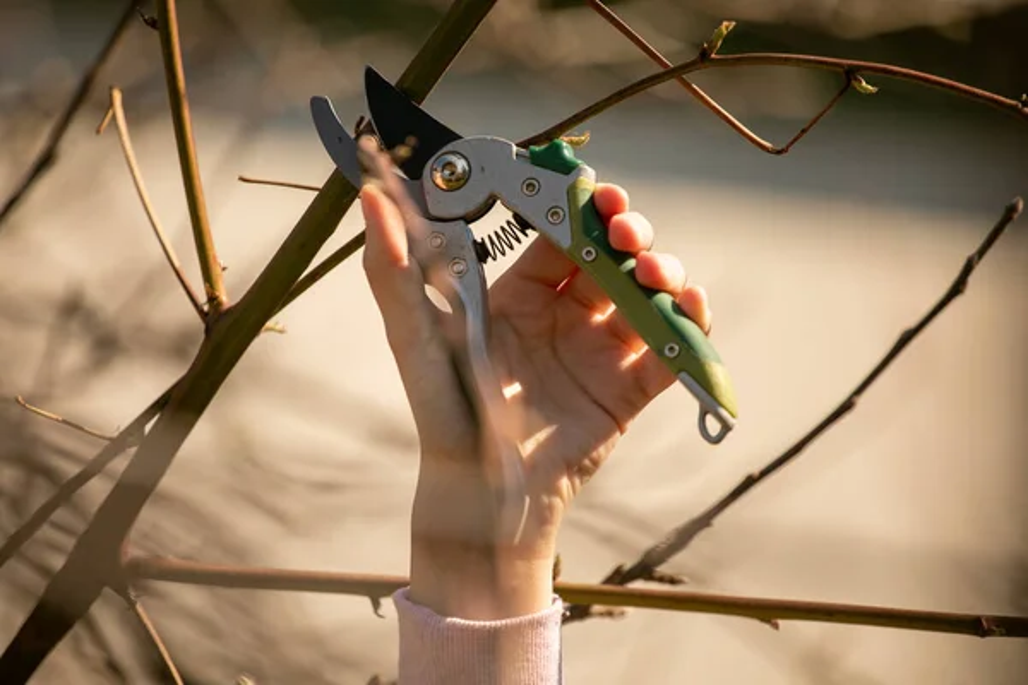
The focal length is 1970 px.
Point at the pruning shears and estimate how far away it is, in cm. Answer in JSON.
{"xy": [537, 208], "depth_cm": 70.0}
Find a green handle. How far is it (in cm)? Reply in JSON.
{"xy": [650, 314], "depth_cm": 68.3}
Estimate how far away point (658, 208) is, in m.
0.903
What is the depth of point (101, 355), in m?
0.871
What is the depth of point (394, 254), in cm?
71.2
